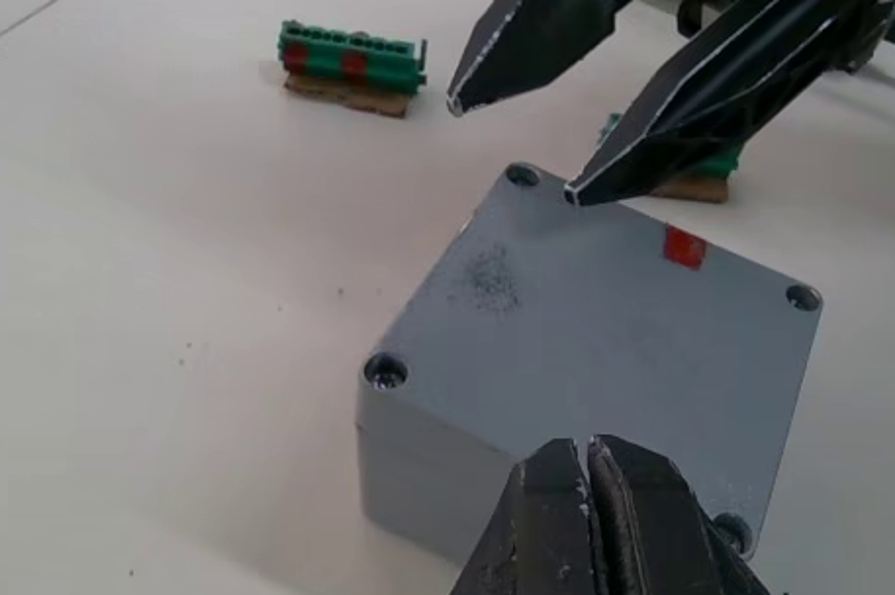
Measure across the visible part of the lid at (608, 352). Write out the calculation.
Real size ≈ 7.3 cm
Opposite edges: (427, 277), (787, 426)
Size in pixels = √((787 - 427)² + (426 - 277)²) = 390 px
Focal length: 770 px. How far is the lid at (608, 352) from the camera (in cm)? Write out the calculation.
Depth = focal length · real size / size in pixels = 770 · 7.3 / 390 = 14.4 cm
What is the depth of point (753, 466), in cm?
13.6
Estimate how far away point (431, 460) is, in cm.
14.3
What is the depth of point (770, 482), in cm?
13.5
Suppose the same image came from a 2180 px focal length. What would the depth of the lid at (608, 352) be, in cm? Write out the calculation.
Depth = focal length · real size / size in pixels = 2180 · 7.3 / 390 = 40.8 cm
